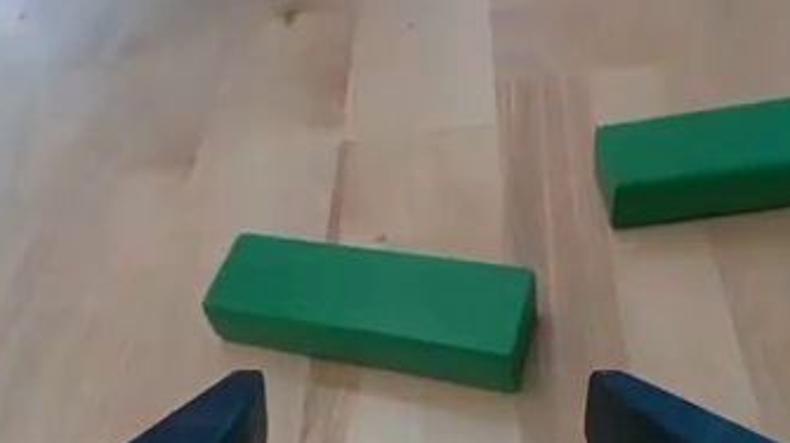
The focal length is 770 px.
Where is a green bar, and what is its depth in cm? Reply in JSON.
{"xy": [409, 312], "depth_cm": 16.8}
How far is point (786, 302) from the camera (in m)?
0.166
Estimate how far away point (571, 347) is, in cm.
17.0
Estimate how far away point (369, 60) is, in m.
0.259
